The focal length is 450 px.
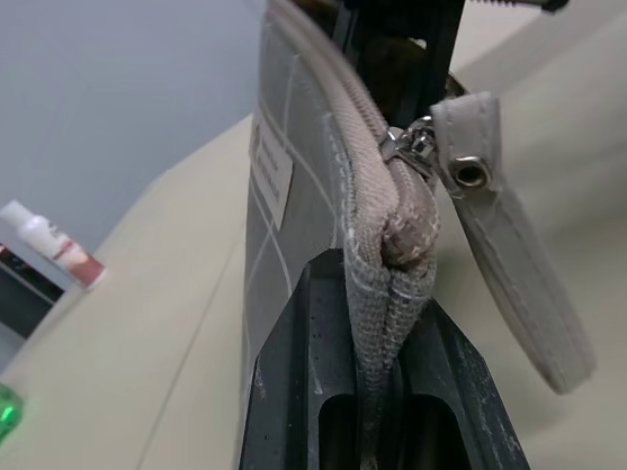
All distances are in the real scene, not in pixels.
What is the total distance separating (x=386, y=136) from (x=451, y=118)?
0.01 m

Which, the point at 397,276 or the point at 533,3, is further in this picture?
the point at 533,3

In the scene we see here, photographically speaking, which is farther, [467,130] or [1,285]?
[1,285]

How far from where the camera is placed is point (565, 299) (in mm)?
89

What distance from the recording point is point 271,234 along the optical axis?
161 mm

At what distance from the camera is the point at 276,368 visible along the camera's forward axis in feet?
0.21

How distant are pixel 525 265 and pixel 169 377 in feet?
0.81

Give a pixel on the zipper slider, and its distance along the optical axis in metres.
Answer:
[413, 146], 0.077 metres

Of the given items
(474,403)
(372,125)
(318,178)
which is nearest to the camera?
(474,403)

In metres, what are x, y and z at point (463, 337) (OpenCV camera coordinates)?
(0.024, 0.016, 0.071)

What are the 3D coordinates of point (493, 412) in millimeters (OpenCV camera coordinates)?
(25, 24, 61)

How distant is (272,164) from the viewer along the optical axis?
15.4cm

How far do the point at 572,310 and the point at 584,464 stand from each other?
0.04 metres

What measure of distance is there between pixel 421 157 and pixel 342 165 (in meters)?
0.01

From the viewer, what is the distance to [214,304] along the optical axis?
1.012ft

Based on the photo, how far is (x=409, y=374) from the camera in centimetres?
6.1

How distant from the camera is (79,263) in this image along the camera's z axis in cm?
55.3

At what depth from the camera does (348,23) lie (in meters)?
0.14
